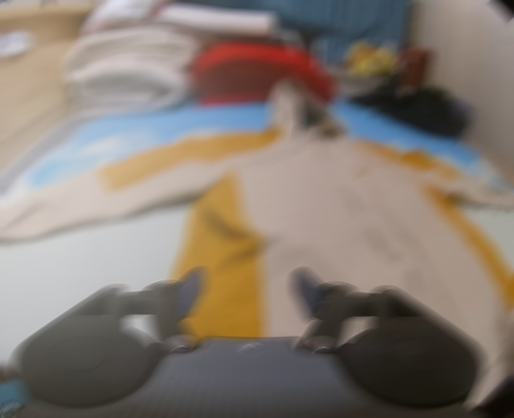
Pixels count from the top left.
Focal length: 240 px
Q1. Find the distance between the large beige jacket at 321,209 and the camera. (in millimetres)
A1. 407mm

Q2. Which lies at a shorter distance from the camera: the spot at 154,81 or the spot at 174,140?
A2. the spot at 174,140

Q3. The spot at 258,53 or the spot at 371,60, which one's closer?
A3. the spot at 258,53

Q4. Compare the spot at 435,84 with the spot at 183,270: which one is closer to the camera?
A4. the spot at 183,270

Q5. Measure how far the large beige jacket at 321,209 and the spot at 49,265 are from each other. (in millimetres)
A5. 480mm

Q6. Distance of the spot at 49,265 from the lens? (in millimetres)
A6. 281mm

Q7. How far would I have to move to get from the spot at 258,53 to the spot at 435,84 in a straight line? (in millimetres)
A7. 1414mm

